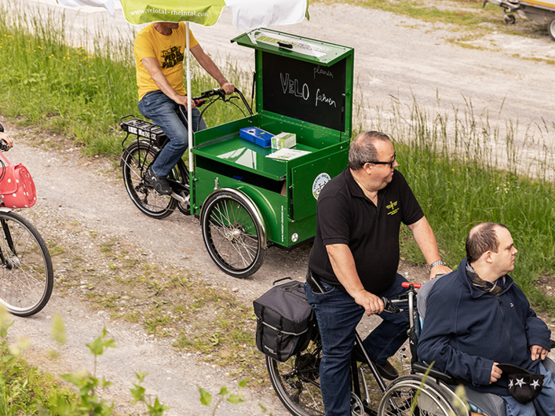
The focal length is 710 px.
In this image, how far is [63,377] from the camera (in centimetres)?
246

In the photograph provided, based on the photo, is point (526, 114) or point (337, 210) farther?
point (526, 114)

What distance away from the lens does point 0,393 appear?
12.5 feet

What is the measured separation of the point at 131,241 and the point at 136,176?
906 millimetres

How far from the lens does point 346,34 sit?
15728 mm

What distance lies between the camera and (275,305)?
169 inches

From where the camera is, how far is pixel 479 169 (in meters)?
7.49

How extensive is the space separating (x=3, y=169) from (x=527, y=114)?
8667 mm

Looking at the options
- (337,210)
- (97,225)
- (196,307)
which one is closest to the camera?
(337,210)

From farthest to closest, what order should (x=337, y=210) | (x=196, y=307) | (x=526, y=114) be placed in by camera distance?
(x=526, y=114)
(x=196, y=307)
(x=337, y=210)

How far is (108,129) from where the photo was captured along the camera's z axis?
9163 millimetres

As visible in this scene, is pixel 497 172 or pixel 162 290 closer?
pixel 162 290

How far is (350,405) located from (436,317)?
942 millimetres

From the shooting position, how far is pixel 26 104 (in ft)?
32.1

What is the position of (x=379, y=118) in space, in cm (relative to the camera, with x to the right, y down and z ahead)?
(148, -129, 1027)

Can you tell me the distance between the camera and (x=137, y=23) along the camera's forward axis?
5808 millimetres

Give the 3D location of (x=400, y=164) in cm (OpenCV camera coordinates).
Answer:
(135, -48, 776)

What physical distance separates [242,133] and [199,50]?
38.4 inches

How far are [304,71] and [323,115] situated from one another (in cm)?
45

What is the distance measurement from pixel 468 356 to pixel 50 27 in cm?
989

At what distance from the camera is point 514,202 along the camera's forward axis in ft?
22.6

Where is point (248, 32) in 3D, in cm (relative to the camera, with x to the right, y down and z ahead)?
(-28, -169, 683)

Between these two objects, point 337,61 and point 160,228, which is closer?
point 337,61
